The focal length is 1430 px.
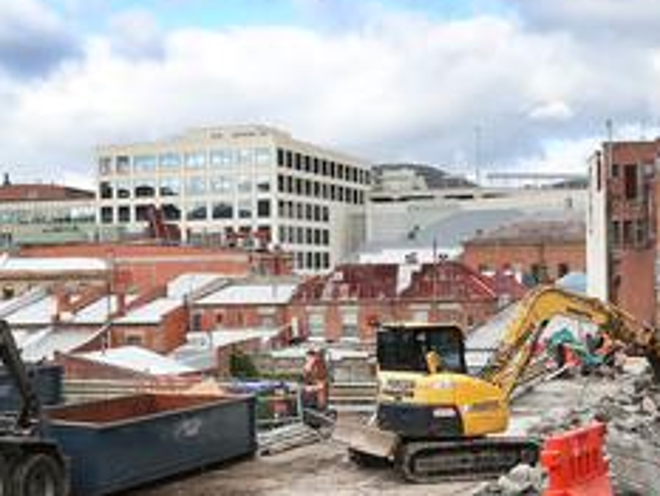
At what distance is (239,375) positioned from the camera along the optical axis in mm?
49662

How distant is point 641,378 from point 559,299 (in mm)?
9708

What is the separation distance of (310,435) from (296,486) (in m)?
7.83

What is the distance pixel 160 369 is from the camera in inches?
1661

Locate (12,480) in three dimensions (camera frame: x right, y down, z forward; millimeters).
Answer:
(-4248, 3110, 18943)

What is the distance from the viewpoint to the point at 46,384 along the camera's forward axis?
91.0 ft

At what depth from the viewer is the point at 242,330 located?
77.3 metres

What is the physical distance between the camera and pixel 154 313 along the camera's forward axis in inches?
2948

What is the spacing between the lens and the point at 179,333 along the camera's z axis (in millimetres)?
75409

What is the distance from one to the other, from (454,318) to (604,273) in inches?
335

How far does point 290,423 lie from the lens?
31.9 meters

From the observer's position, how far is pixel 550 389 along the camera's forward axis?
40018mm

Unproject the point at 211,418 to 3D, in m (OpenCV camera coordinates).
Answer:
(-2.04, 2.91, 24.39)

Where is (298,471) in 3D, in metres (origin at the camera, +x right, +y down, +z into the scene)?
(-0.55, 3.94, 25.12)

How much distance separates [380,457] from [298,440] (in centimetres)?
526

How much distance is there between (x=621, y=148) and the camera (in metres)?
78.2

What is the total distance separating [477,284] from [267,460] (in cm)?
5361
